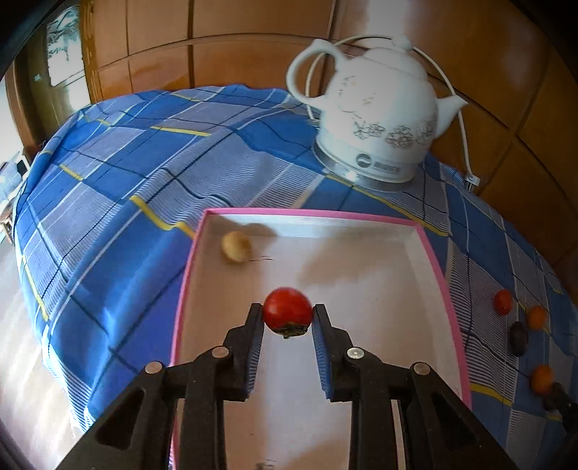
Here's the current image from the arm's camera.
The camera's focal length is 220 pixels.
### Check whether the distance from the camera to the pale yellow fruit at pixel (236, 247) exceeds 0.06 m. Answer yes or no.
yes

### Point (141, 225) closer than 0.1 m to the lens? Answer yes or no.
no

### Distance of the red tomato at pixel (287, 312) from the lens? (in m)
0.106 m, roughly.

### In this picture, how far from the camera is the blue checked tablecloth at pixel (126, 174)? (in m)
0.229 m or so.

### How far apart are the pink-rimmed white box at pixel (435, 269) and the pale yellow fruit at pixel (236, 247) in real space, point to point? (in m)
0.160 m

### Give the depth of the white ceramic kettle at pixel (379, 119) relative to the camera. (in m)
Maybe 0.184 m.

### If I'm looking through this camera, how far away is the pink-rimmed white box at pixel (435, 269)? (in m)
Roughly 0.154 m.

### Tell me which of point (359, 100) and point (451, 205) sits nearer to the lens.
Going with point (359, 100).

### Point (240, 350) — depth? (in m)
The camera is 0.080 m from point (240, 350).

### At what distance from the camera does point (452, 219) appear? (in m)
About 0.237 m from the camera.

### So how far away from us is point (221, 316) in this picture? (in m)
Somewhere near 0.143 m.

